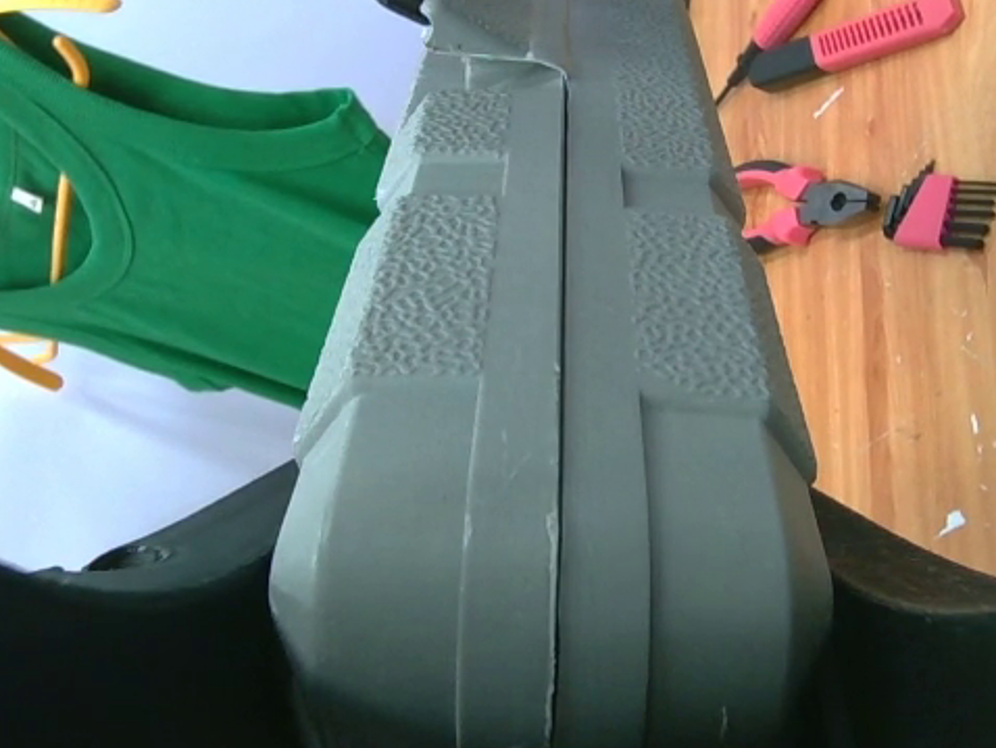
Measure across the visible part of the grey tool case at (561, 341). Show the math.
Actual span ≈ 4.2 cm
Endpoints: (328, 341), (780, 341)
Apparent span = 780 - 328 = 452 px
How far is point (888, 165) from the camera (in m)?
0.417
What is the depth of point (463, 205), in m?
0.086
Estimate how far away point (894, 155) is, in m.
0.414
